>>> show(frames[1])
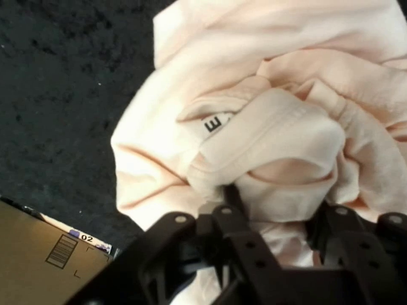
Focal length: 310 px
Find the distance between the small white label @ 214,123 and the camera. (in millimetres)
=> ~143 millimeters
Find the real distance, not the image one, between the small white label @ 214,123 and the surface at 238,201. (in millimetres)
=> ~38 millimeters
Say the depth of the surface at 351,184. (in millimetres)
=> ~139 millimeters
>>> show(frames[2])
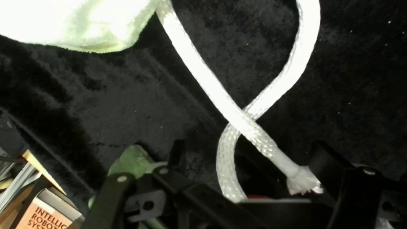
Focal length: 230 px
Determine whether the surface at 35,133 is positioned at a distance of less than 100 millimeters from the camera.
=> no
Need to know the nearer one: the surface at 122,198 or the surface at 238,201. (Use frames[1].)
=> the surface at 238,201
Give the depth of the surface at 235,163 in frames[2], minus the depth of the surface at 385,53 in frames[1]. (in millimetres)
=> 61 millimeters
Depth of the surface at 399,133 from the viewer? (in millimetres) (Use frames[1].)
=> ~147 millimeters
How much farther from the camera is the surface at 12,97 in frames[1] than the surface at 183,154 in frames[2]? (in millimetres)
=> 52 millimeters
